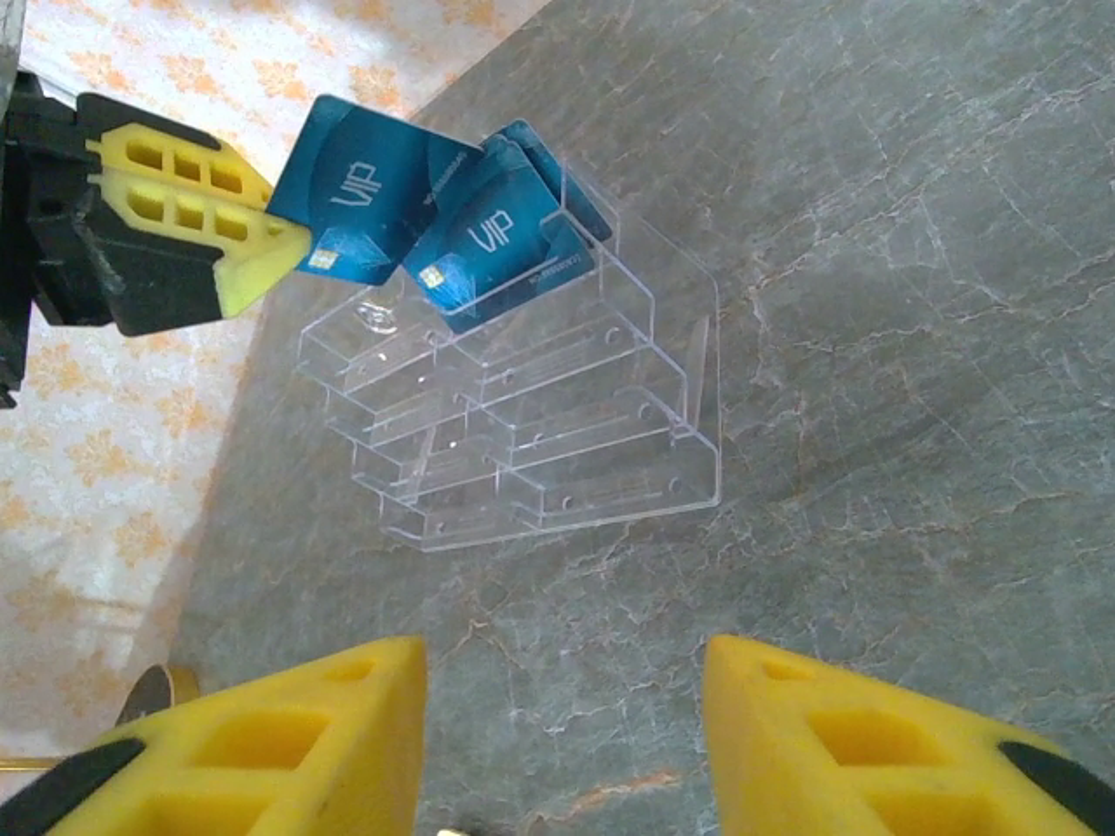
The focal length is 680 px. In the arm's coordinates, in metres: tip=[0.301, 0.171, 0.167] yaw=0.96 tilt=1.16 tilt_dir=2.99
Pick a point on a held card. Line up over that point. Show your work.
Held card: at (358, 209)
Where the gripper would land: (952, 728)
Offset right in the picture ~ -0.102 m
Offset up in the picture ~ 0.161 m
Picture right, in the arm's axes = (cos(yaw), sin(yaw)) = (cos(0.96), sin(0.96)) = (0.574, 0.819)
Picture up, in the arm's axes = (-sin(yaw), cos(yaw)) = (-0.819, 0.574)
Move = offset right * picture right + offset up * picture up = -0.102 * (0.574, 0.819) + 0.161 * (-0.819, 0.574) = (-0.190, 0.009) m
Goal = tip + move = (0.301, 0.171) + (-0.190, 0.009) = (0.111, 0.180) m
Length of the move = sqrt((-0.190)**2 + 0.009**2) = 0.190 m
Lined up before the move (within 0.02 m)? 0.190 >= 0.02, so no
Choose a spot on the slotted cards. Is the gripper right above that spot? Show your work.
Slotted cards: at (497, 235)
Where the gripper would land: (952, 728)
Offset right in the picture ~ -0.089 m
Offset up in the picture ~ 0.174 m
Picture right, in the arm's axes = (cos(yaw), sin(yaw)) = (cos(0.96), sin(0.96)) = (0.574, 0.819)
Picture up, in the arm's axes = (-sin(yaw), cos(yaw)) = (-0.819, 0.574)
Move = offset right * picture right + offset up * picture up = -0.089 * (0.574, 0.819) + 0.174 * (-0.819, 0.574) = (-0.194, 0.027) m
Goal = tip + move = (0.301, 0.171) + (-0.194, 0.027) = (0.107, 0.198) m
Length of the move = sqrt((-0.194)**2 + 0.027**2) = 0.196 m
Lined up (within 0.02 m)? 0.196 >= 0.02, so no
